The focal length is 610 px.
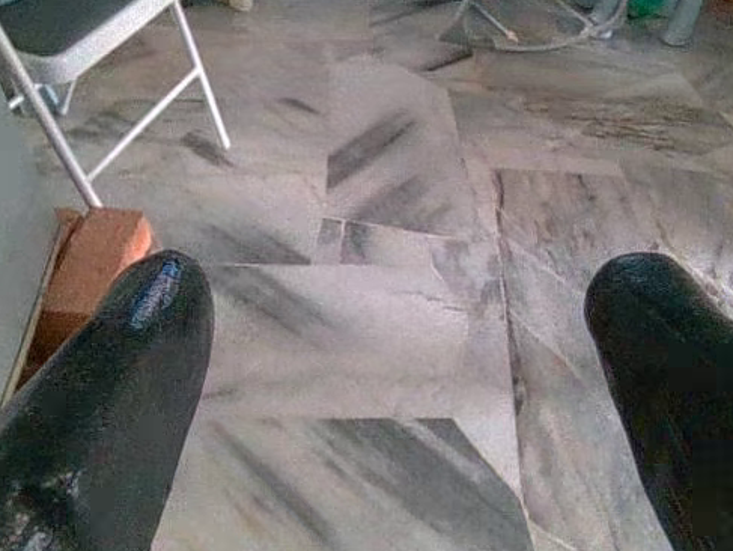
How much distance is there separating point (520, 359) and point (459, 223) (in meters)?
0.336

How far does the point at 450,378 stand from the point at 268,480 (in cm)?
32.6

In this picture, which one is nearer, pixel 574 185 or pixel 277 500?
pixel 277 500

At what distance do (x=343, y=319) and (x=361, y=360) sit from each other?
0.089 metres

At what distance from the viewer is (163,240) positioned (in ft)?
3.796

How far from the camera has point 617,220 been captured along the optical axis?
1.293 m

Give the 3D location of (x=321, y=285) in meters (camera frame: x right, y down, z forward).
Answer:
(-0.082, 0.018, 1.107)

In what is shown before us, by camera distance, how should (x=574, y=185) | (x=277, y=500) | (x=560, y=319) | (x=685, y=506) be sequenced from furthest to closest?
(x=574, y=185)
(x=560, y=319)
(x=277, y=500)
(x=685, y=506)

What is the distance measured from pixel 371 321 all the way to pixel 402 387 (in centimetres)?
13.9

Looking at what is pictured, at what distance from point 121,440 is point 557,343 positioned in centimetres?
105.4

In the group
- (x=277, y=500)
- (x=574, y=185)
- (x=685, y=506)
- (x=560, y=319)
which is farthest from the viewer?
(x=574, y=185)

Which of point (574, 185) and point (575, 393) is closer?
point (575, 393)

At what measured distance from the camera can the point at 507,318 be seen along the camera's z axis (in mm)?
1083

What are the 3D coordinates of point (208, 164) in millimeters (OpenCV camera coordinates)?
(-344, -240, 1321)

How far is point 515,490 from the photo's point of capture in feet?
2.863

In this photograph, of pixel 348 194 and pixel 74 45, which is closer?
pixel 74 45

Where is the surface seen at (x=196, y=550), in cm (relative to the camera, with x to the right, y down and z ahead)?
(-21.9, 35.3, 78.8)

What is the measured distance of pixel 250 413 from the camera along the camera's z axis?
36.40 inches

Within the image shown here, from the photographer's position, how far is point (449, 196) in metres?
1.306

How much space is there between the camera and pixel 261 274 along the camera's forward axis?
111.4 cm

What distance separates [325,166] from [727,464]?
4.293 feet

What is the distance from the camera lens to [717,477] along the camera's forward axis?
72 millimetres

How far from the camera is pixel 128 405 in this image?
0.230 ft
